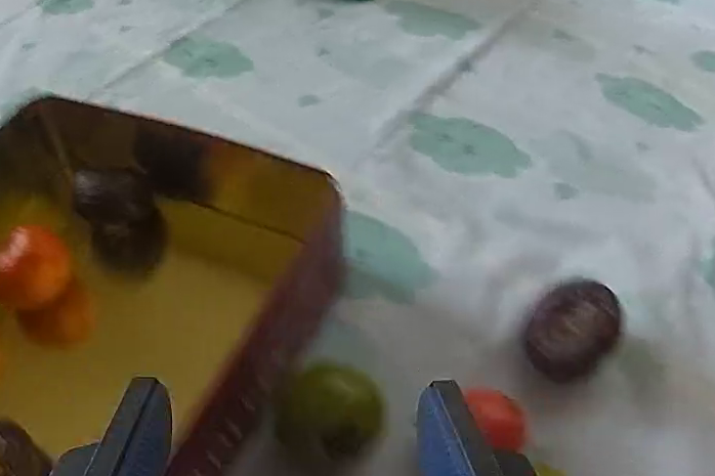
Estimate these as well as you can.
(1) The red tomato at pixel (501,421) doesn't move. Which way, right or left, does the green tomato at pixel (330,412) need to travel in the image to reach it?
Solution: right
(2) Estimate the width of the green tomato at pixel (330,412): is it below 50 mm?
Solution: yes
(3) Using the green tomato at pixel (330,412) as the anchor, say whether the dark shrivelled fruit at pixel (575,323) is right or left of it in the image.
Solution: right
